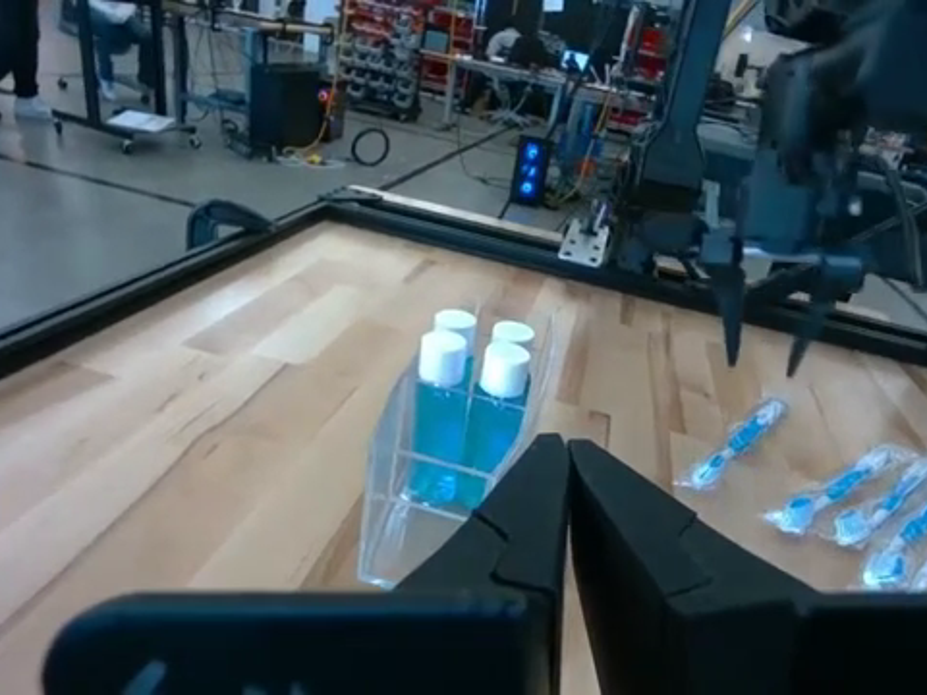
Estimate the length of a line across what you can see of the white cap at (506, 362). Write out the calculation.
True size ≈ 2.5 cm
Opposite edges: (500, 397), (510, 344)
Size in pixels = √((510 − 500)² + (397 − 344)²) = 54 px
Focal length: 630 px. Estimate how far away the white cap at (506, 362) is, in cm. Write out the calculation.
Depth = focal length × true size / size in pixels = 630 × 2.5 / 54 = 29.2 cm
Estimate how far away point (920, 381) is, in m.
0.614
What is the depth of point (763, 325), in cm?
65.3
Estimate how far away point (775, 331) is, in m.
0.655
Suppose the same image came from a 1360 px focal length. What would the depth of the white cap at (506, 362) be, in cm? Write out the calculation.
Depth = focal length × true size / size in pixels = 1360 × 2.5 / 54 = 63.0 cm
